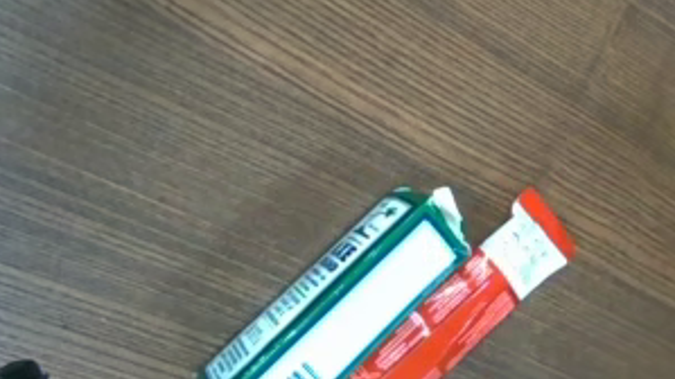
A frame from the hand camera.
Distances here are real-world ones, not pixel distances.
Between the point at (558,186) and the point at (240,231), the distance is 125 millimetres.
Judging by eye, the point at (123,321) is 250 millimetres from the camera.
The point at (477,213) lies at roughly 277 millimetres from the camera.
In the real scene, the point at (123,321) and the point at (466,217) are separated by 125 millimetres, point to point.
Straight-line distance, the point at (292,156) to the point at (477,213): 74 millimetres.
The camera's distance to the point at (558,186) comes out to 285 millimetres.
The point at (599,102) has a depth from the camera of 286 millimetres.
